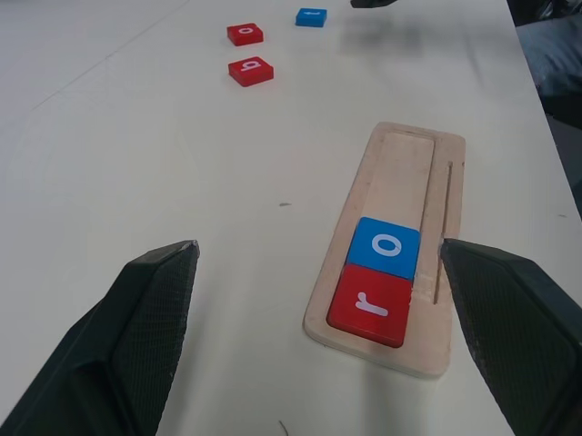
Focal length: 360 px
**Question:** Depth estimate for the point at column 459, row 250, please.
**Answer:** 93 mm.

**Question:** Depth estimate for the point at column 406, row 382, please.
**Answer:** 141 mm.

**Question:** Depth estimate for the point at column 155, row 266, please.
**Answer:** 76 mm.

**Question:** Depth estimate for the point at column 144, row 300, please.
**Answer:** 68 mm.

